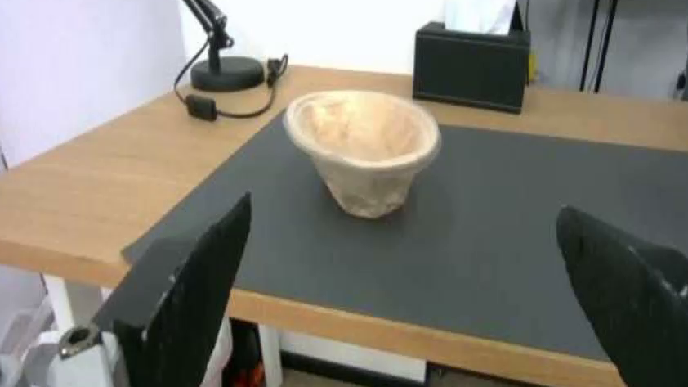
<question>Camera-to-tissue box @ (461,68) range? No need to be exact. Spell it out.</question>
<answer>Seventy centimetres</answer>
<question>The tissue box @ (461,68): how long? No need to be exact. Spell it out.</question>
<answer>Twenty centimetres</answer>
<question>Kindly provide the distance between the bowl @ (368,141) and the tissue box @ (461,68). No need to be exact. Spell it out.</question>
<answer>Twenty-nine centimetres</answer>
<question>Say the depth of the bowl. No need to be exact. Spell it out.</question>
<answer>Forty-nine centimetres</answer>
